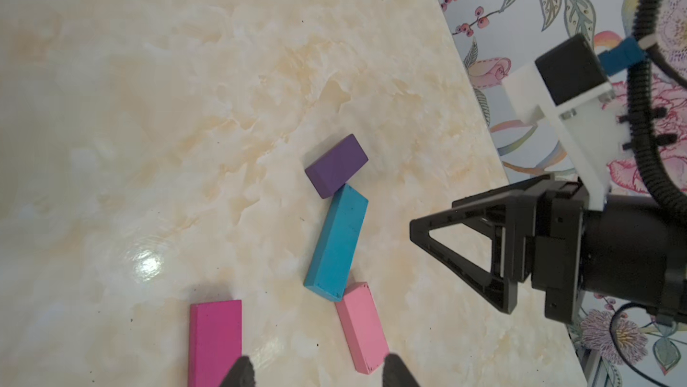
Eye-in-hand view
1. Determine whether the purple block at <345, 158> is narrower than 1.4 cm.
No.
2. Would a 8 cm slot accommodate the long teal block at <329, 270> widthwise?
Yes.
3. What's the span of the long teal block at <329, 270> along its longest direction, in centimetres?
9.1 cm.
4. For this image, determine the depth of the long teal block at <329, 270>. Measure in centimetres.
25.2 cm.
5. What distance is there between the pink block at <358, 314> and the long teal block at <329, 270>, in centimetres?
4.2 cm.
